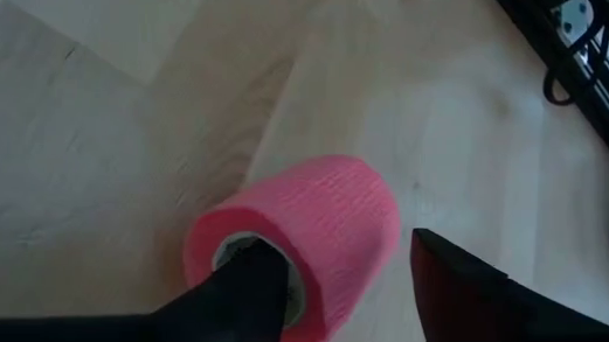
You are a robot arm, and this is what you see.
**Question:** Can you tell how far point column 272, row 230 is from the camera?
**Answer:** 8.5 centimeters

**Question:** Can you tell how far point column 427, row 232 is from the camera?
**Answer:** 10.0 centimeters

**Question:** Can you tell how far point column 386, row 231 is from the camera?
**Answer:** 10.6 centimeters

